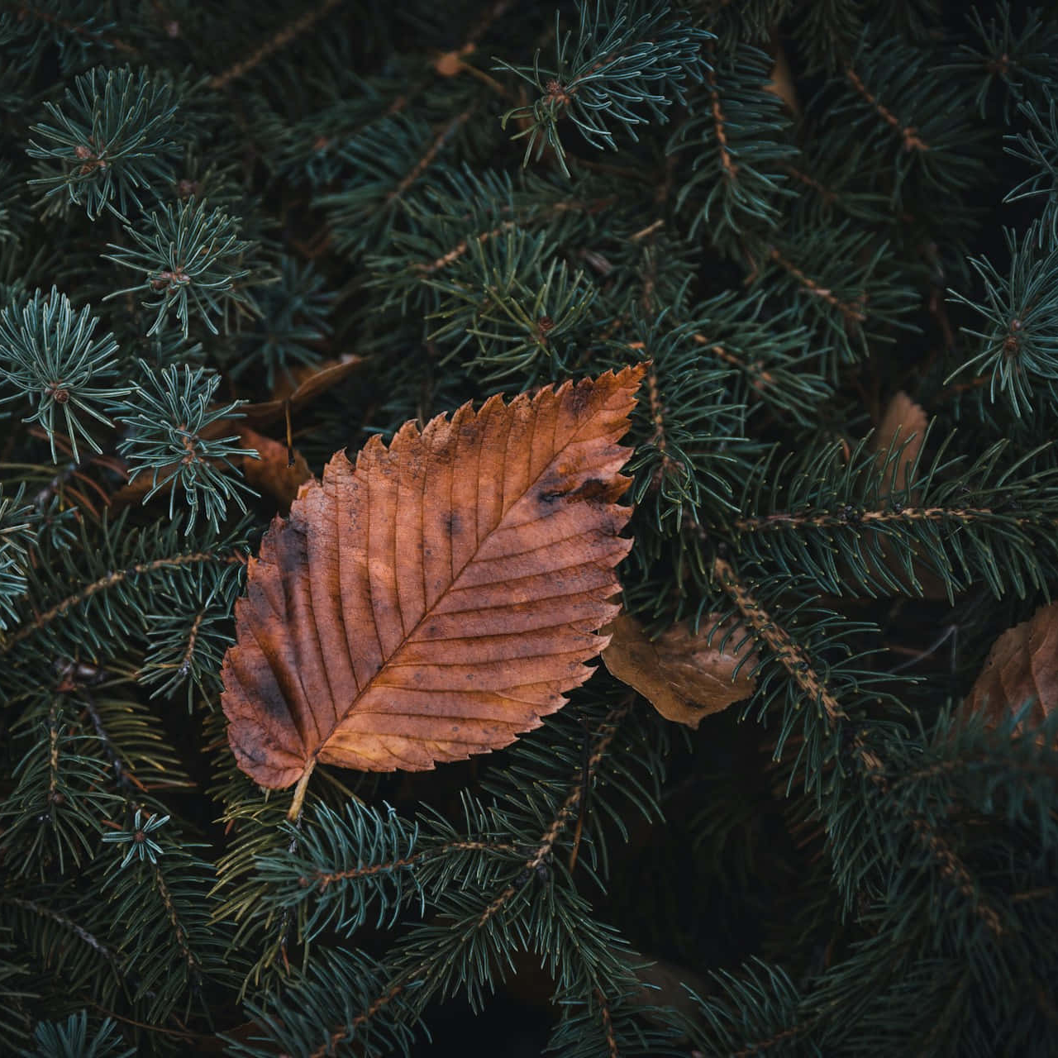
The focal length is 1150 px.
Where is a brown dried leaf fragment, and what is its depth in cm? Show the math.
Location: (433, 588)
Edges: (236, 760), (639, 379)
Apparent size = sqrt((639 - 236)^2 + (760 - 379)^2) = 555 px
True size: about 10.9 cm
Depth = focal length * true size / apparent size = 1150 * 10.9 / 555 = 22.6 cm
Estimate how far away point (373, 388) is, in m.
0.268
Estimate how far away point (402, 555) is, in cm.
22.8
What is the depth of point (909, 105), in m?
0.254
